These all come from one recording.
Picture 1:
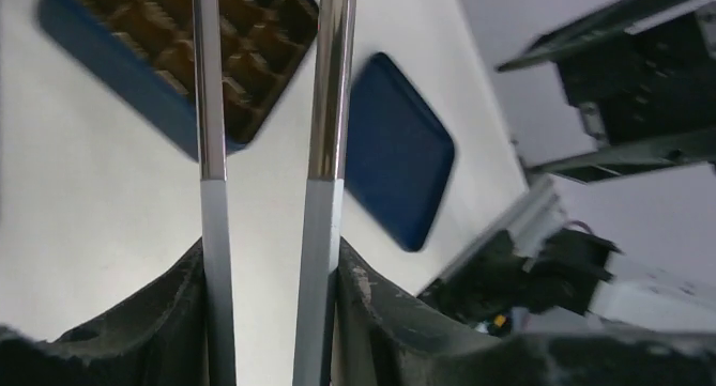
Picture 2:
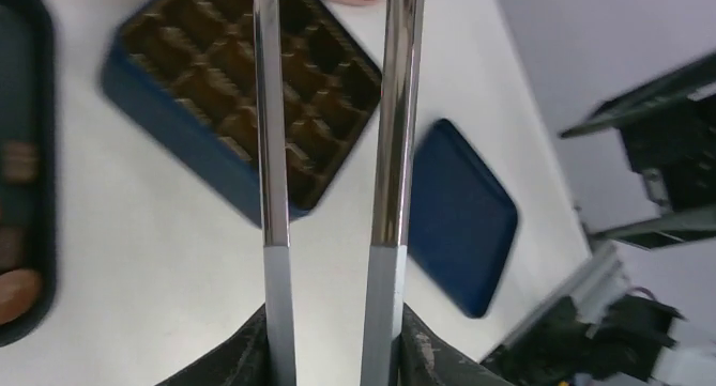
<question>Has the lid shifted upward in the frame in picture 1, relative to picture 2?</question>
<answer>yes</answer>
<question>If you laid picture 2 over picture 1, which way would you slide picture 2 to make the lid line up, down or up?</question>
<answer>up</answer>
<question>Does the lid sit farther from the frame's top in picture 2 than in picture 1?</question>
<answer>yes</answer>
